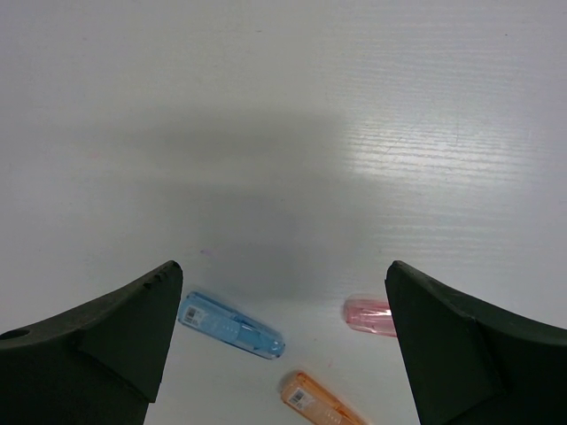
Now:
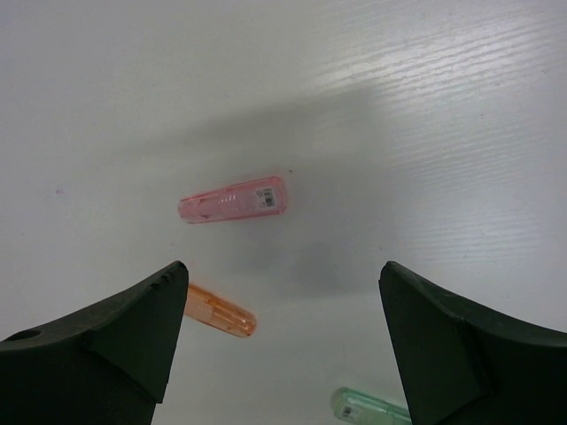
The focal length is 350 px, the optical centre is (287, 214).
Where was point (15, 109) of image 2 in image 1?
[196, 165]
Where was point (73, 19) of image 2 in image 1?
[308, 107]
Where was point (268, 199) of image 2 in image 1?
hidden
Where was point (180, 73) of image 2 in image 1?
[401, 194]
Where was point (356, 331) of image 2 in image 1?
out of view
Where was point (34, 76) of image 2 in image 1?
[236, 142]
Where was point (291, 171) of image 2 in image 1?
hidden
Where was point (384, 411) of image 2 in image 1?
out of view
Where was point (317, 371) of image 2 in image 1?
out of view
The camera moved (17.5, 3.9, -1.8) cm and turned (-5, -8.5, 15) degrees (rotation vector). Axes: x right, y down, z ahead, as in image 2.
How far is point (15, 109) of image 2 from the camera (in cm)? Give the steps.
Same point in image 1: (196, 165)
Lens distortion: small
Without the rotation = (196, 165) rotated by (5, 8.5, -15) degrees = (235, 154)
Parallax in x = 235 - 15 = 220 px
Pixels from centre = 235 - 287 = -52 px
Depth = (focal length * move right - pixels from centre * move ahead) / parallax = (350 * 17.5 - (-52) * (-1.8)) / 220 = (6125 - 93.6) / 220 = 6031.4 / 220 = 27.4 cm
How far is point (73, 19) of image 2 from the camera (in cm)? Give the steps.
Same point in image 1: (308, 107)
Lens distortion: small
Without the rotation = (308, 107) rotated by (5, 8.5, -15) degrees = (328, 62)
Parallax in x = 328 - 73 = 255 px
Pixels from centre = 328 - 287 = 41 px
Depth = (focal length * move right - pixels from centre * move ahead) / parallax = (350 * 17.5 - 41 * (-1.8)) / 255 = (6125 - (-73.8)) / 255 = 6198.8 / 255 = 24.3 cm
